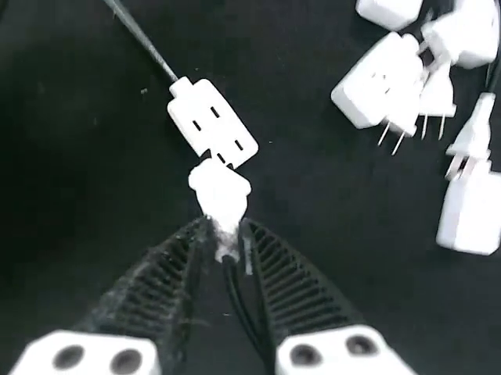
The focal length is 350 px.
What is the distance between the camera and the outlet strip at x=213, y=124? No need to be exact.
The depth is 8 in.
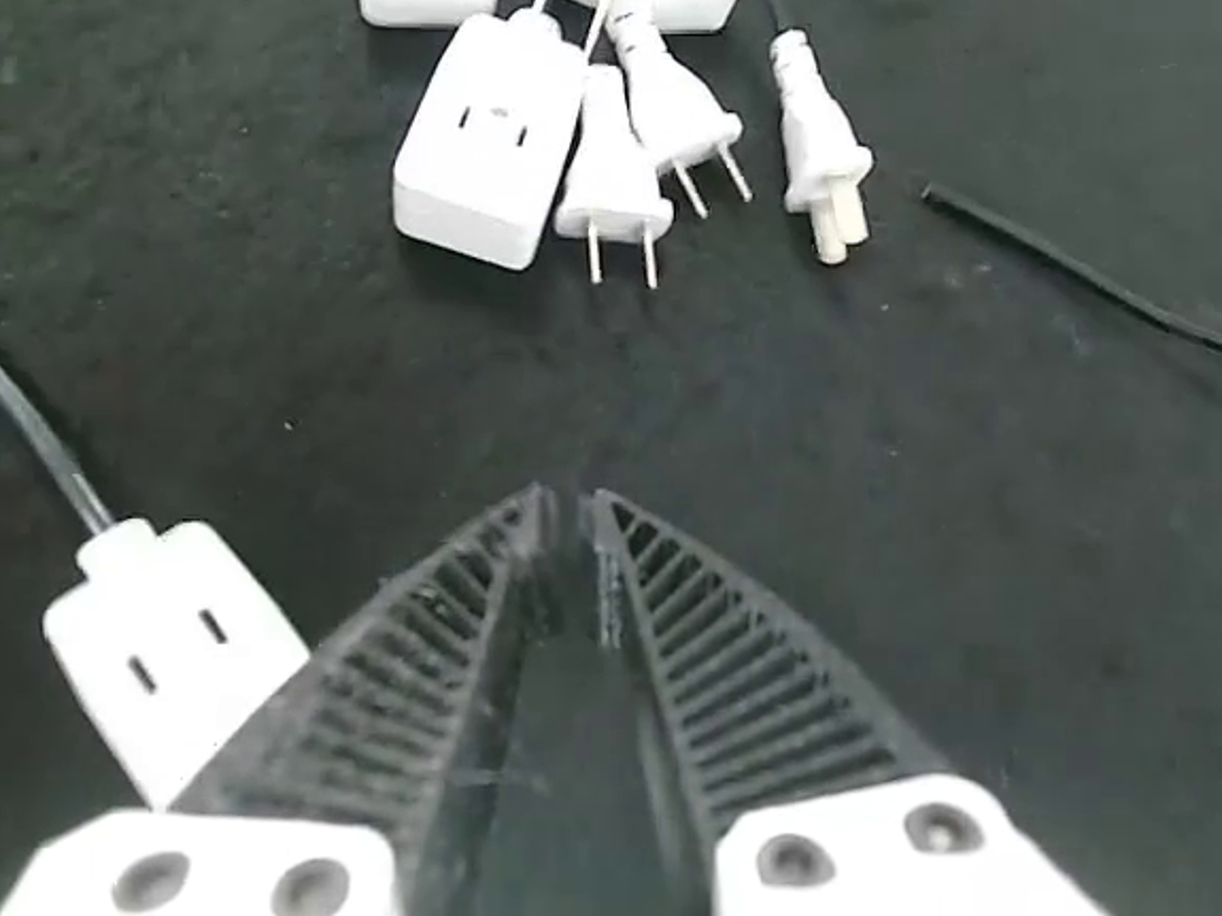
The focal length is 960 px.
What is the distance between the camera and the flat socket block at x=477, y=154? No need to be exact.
The depth is 8 in.
